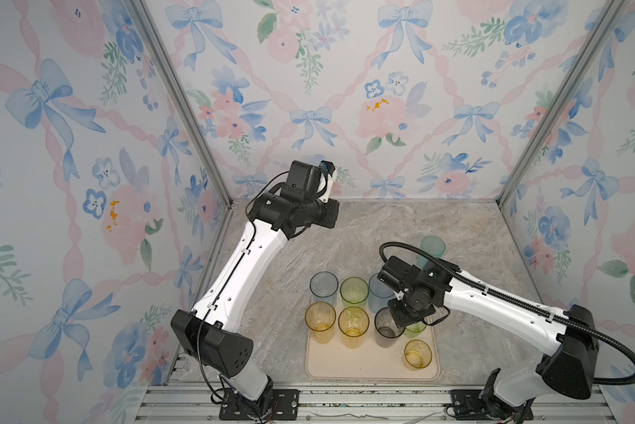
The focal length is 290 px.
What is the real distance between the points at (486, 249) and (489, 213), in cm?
19.9
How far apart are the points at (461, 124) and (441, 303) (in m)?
0.743
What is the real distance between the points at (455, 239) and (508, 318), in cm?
68.4
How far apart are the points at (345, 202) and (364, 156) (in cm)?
22.1
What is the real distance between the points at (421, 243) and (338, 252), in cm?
31.0
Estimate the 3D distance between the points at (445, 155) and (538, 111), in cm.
32.5
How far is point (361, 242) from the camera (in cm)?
110.9
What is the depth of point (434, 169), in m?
1.177
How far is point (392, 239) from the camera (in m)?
1.118
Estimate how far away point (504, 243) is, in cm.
111.6
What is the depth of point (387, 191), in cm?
126.3
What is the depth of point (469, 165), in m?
1.161
